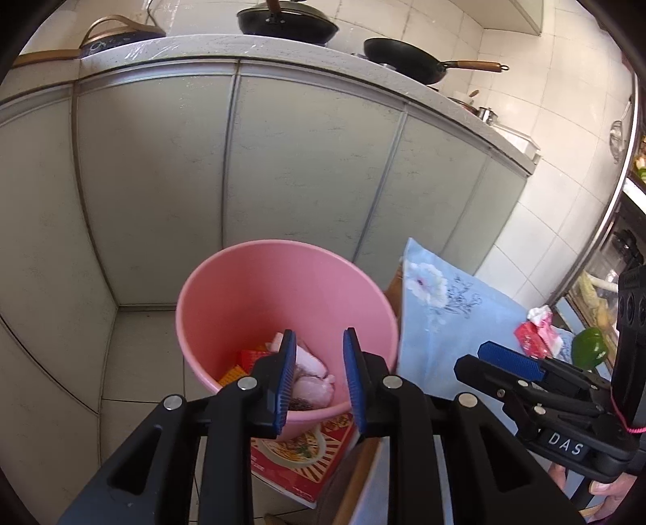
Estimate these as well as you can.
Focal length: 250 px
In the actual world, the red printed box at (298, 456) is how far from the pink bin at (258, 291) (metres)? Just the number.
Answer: 0.270
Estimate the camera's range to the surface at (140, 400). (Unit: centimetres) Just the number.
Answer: 47.4
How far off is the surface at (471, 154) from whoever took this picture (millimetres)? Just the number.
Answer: 621
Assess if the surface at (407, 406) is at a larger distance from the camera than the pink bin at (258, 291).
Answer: No
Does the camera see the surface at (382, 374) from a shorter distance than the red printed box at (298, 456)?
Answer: Yes
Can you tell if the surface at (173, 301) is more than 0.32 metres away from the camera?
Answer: Yes
